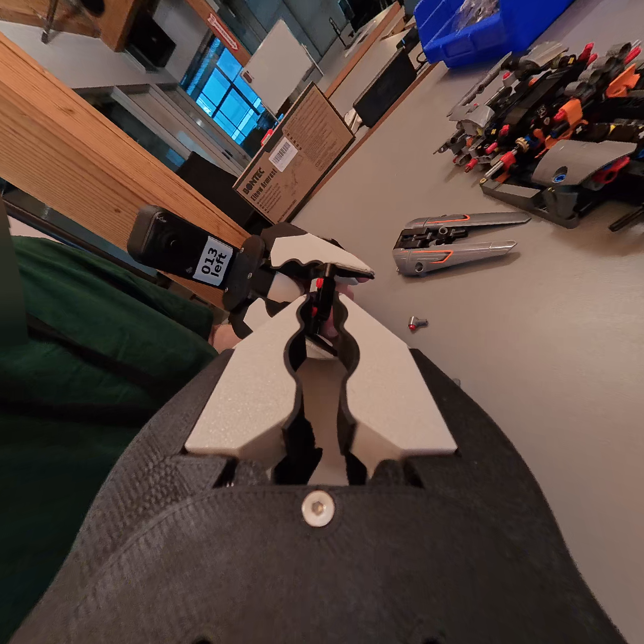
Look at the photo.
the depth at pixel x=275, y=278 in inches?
9.3 in

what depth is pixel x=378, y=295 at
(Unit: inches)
11.6 in

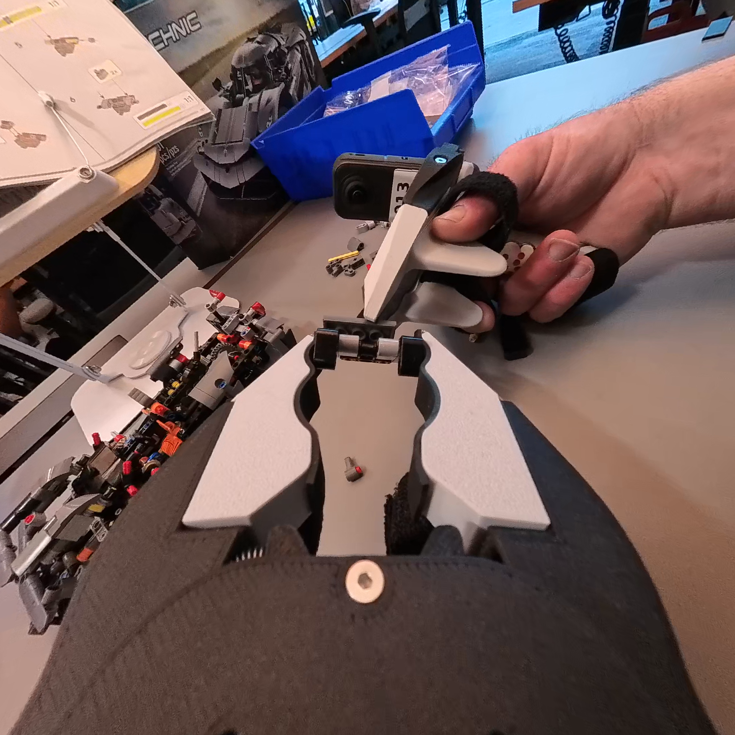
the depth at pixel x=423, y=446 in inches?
3.0 in

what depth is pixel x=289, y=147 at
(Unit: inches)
17.8 in

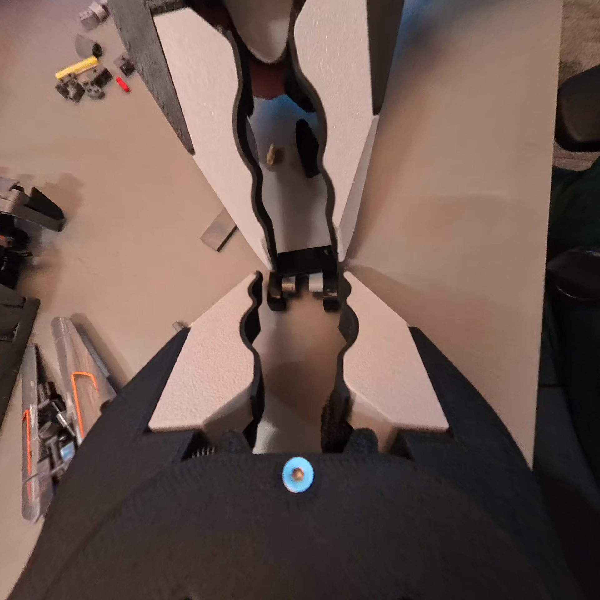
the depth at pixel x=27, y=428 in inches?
5.9 in

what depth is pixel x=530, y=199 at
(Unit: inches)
5.8 in

